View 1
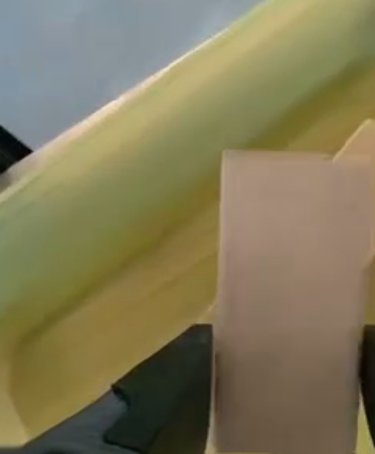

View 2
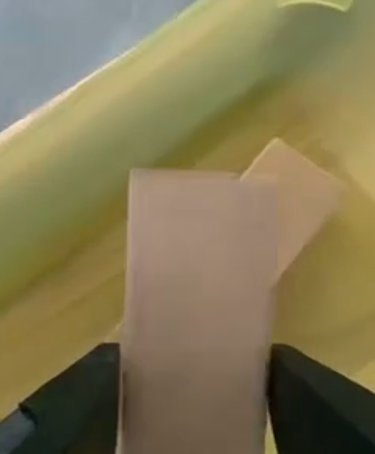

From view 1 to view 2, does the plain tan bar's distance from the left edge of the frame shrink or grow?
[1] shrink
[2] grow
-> 1
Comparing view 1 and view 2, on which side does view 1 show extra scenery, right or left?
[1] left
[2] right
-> 1
